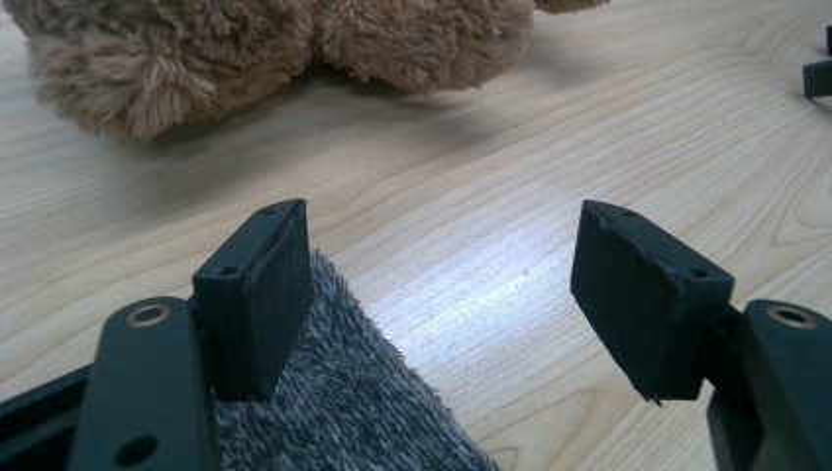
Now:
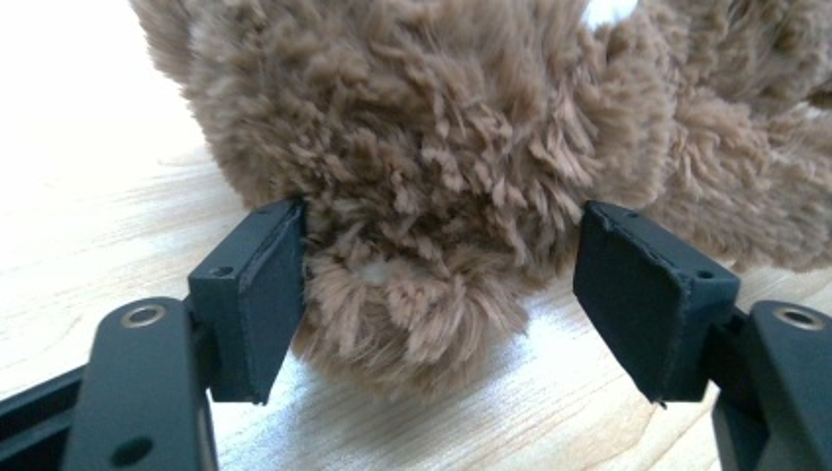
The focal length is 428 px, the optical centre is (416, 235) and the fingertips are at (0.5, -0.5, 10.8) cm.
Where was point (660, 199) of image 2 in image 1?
[346, 39]
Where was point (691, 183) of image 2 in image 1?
[358, 22]
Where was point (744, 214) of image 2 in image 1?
[398, 41]
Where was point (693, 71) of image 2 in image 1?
out of view
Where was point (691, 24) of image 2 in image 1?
out of view
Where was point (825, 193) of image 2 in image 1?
[438, 17]
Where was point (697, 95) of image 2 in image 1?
out of view
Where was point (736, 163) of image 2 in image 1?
[380, 3]
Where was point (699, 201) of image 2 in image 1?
[368, 35]
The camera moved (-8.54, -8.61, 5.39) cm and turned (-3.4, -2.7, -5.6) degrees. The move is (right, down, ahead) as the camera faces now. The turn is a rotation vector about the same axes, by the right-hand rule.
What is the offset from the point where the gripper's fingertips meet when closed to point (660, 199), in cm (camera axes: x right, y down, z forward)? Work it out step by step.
Match in image 1: (346, 39)
Lens distortion: small
Without the rotation = (346, 39) rotated by (3.4, 2.7, 5.6) degrees = (386, 3)
Parallax in x = 386 - 660 = -274 px
Pixels from centre = 386 - 416 = -30 px
Depth = (focal length · move right - pixels from centre · move ahead) / parallax = (428 · (-8.54) - (-30) · 5.39) / (-274) = (-3655.12 - (-161.7)) / (-274) = -3493.42 / (-274) = 12.7 cm
Right of the camera = (x - centre x) · depth / focal length = (660 - 416) · 12.7 / 428 = 7.2 cm
Down from the camera = (y - centre y) · depth / focal length = (199 - 235) · 12.7 / 428 = -1.1 cm
Offset = (right, down, depth) - fingertips = (7.2, -1.1, 12.7) - (0.5, -0.5, 10.8) = (6.7, -0.6, 1.9) cm
Between the fingers? no
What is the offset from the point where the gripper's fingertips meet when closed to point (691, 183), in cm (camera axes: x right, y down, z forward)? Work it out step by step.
Match in image 1: (358, 22)
Lens distortion: small
Without the rotation = (358, 22) rotated by (3.4, 2.7, 5.6) degrees = (400, -14)
Parallax in x = 400 - 691 = -291 px
Pixels from centre = 400 - 416 = -16 px
Depth = (focal length · move right - pixels from centre · move ahead) / parallax = (428 · (-8.54) - (-16) · 5.39) / (-291) = (-3655.12 - (-86.24)) / (-291) = -3568.88 / (-291) = 12.3 cm
Right of the camera = (x - centre x) · depth / focal length = (691 - 416) · 12.3 / 428 = 7.9 cm
Down from the camera = (y - centre y) · depth / focal length = (183 - 235) · 12.3 / 428 = -1.5 cm
Offset = (right, down, depth) - fingertips = (7.9, -1.5, 12.3) - (0.5, -0.5, 10.8) = (7.4, -1.0, 1.5) cm
Between the fingers? no
